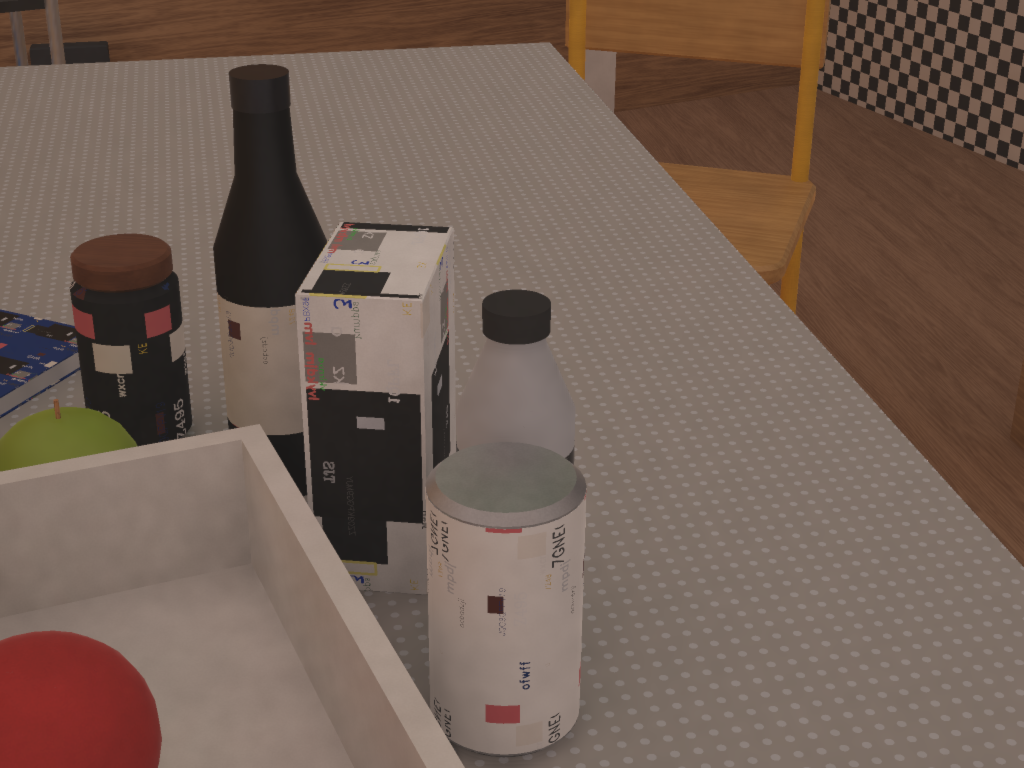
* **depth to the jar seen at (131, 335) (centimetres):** 85.9
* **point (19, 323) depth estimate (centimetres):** 102.8
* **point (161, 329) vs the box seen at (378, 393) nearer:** box seen at (378, 393)
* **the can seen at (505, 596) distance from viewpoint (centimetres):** 62.0
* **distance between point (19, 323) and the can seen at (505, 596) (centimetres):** 53.6
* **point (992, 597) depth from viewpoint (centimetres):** 77.2
